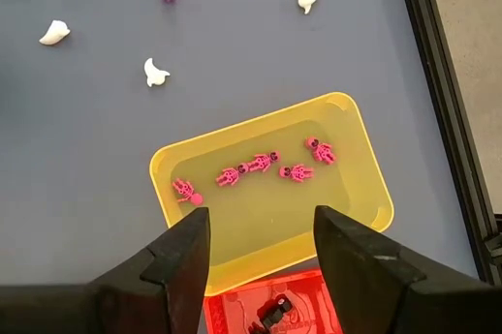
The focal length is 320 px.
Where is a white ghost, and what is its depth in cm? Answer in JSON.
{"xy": [156, 75], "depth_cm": 31.9}
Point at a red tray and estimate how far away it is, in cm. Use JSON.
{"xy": [308, 328], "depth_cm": 31.8}
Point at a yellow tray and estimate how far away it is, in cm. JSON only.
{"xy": [262, 209], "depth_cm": 32.2}
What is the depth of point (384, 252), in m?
0.073
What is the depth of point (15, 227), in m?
0.306
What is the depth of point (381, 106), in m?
0.342
